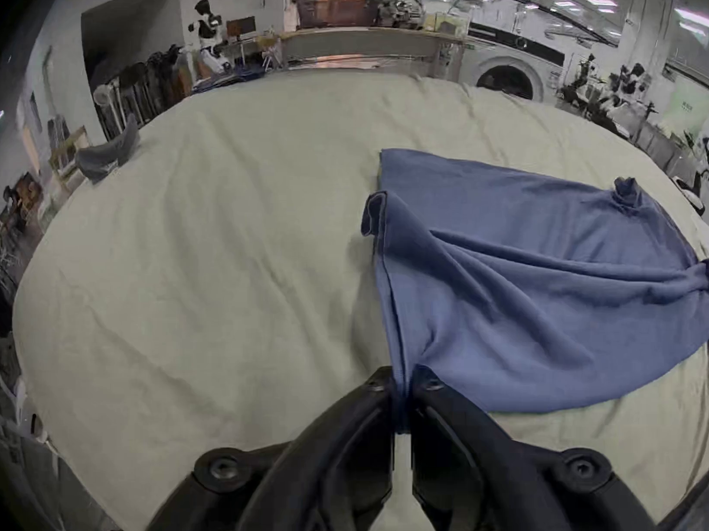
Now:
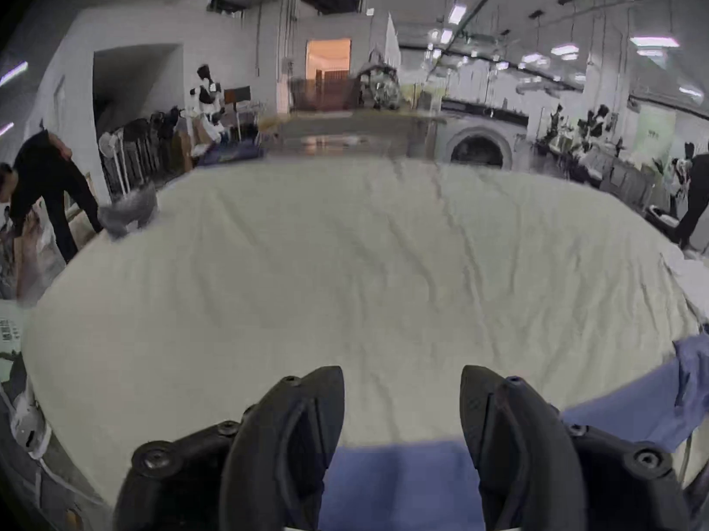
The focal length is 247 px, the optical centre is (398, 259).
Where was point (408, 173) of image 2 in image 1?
[433, 90]
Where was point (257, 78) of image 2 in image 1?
[263, 8]
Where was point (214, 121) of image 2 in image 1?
[215, 54]
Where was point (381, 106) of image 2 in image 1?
[401, 24]
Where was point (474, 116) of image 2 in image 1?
[505, 45]
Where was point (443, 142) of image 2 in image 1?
[469, 68]
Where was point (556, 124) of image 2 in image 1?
[586, 73]
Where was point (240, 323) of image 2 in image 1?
[215, 264]
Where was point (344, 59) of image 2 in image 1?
out of view
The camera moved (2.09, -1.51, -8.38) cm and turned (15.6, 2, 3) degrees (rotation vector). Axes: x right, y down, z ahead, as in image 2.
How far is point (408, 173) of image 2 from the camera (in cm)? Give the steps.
In image 1: (433, 90)
Lens distortion: too large to triangulate
Estimated depth ≈ 74.9 cm
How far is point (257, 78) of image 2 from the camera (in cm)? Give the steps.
In image 1: (263, 8)
Lens distortion: too large to triangulate
Estimated depth ≈ 408.8 cm
